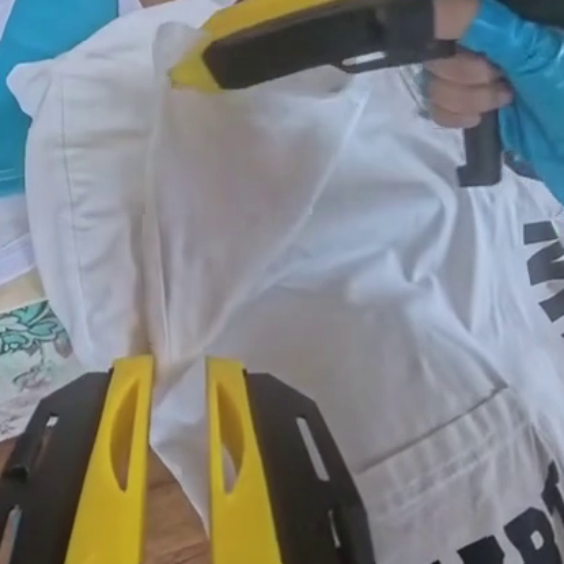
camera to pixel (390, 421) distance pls roughly 16.7 centimetres
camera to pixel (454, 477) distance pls roughly 15.0 centimetres
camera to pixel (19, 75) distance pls roughly 18.8 centimetres
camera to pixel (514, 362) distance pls roughly 19.9 centimetres
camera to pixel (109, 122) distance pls roughly 19.3 centimetres
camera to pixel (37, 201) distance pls roughly 16.1 centimetres
